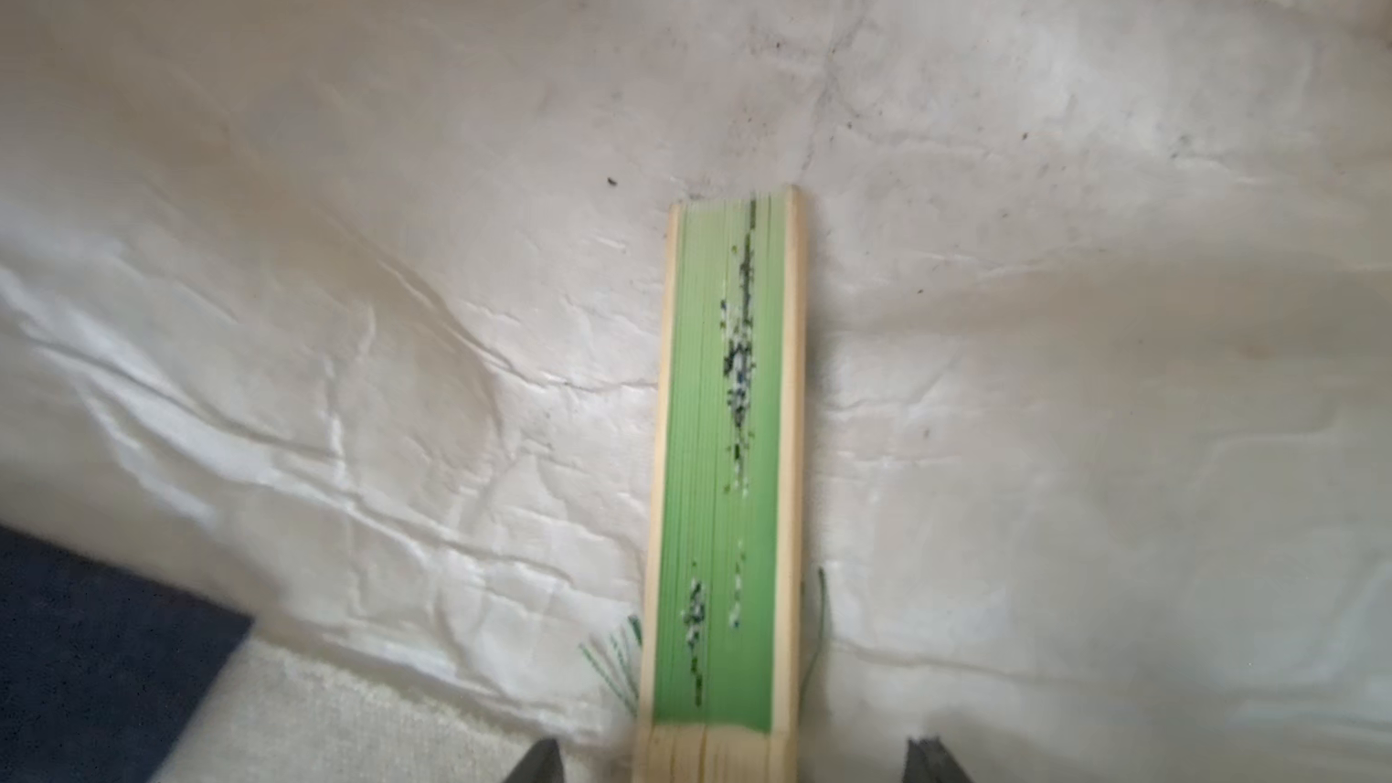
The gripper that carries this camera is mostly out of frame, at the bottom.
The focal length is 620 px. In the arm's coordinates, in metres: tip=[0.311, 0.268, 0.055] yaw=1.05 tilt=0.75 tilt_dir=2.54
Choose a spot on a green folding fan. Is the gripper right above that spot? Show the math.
Green folding fan: pixel (729, 494)
Spot straight below the gripper: (751, 753)
Offset right in the image ~ -0.005 m
Offset up in the image ~ 0.042 m
Image right, in the arm's axes = (cos(yaw), sin(yaw)) = (cos(1.05), sin(1.05)) = (0.498, 0.867)
Image up, in the arm's axes = (-sin(yaw), cos(yaw)) = (-0.867, 0.498)
Move = offset right * image right + offset up * image up = -0.005 * (0.498, 0.867) + 0.042 * (-0.867, 0.498) = (-0.039, 0.017) m
Goal = tip + move = (0.311, 0.268) + (-0.039, 0.017) = (0.272, 0.285) m
Distance to move = sqrt((-0.039)**2 + 0.017**2) = 0.043 m
Lined up (within 0.02 m)? 0.043 >= 0.02, so no
